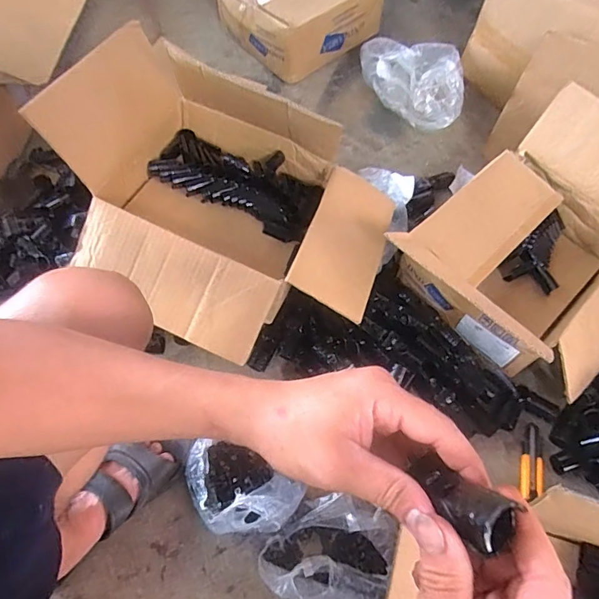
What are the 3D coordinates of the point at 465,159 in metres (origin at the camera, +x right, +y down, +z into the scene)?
(0.379, -0.319, 1.046)

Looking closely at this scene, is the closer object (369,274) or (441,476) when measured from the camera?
(441,476)

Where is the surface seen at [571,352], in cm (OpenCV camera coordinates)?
(41.5, 8.0, 69.8)

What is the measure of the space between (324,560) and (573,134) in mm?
837

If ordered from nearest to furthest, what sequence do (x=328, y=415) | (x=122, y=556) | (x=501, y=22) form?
(x=328, y=415) < (x=122, y=556) < (x=501, y=22)

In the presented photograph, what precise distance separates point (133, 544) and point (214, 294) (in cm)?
38.4

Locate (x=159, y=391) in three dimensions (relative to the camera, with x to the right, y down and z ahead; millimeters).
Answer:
(-92, 61, 301)

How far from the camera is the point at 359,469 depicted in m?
0.265

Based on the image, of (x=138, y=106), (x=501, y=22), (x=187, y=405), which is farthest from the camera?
(x=501, y=22)

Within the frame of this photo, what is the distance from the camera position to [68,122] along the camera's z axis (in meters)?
0.662

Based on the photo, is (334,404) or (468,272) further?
(468,272)

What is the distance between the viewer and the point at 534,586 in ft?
0.715

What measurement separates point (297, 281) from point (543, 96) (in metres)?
0.709

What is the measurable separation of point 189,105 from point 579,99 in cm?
68.5

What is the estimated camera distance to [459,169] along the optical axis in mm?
1024

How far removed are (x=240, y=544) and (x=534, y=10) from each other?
1155mm

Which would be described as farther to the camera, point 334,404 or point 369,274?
point 369,274

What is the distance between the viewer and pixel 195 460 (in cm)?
66.6

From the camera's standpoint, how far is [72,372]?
0.980ft

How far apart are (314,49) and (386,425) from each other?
1.048 m

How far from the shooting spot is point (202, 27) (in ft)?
4.106

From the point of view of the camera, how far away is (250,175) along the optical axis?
82.7 cm

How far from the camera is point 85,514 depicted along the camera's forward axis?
2.054 feet
